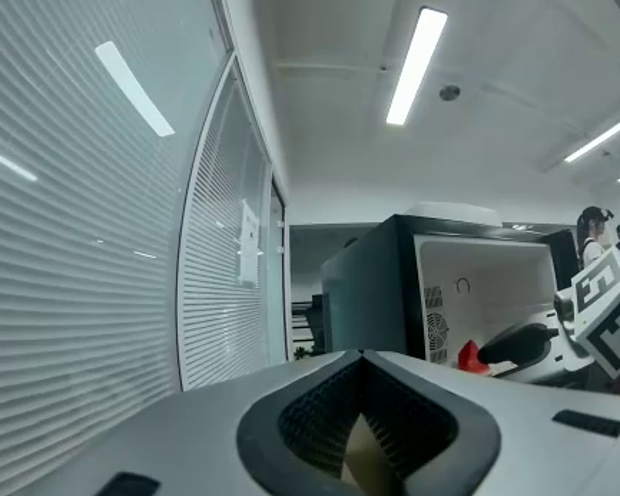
Depth to the fridge near <466, 284>, please. Answer in centimetres. A rough figure will do.
=> Roughly 45 cm.
Let me know the depth of the spot at <454, 144>. Answer in centimetres. A rough figure will do.
=> It's 264 cm away.
Looking at this photo, what's the depth of the spot at <340, 167> (centimetres)? A rough figure will do.
=> Somewhere near 298 cm.
